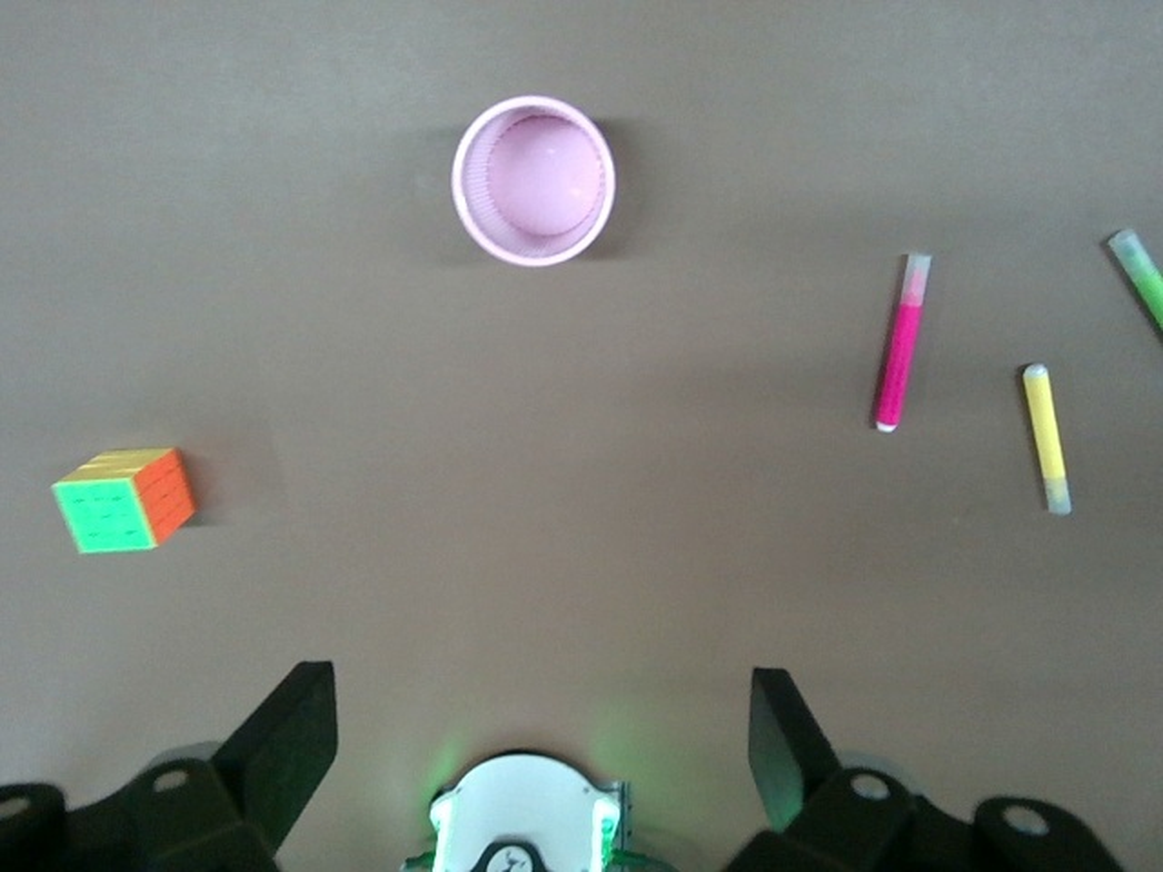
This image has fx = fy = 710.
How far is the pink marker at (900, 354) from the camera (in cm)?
51.3
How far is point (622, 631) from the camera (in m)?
0.619
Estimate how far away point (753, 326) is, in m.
0.515
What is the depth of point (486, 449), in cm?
55.4
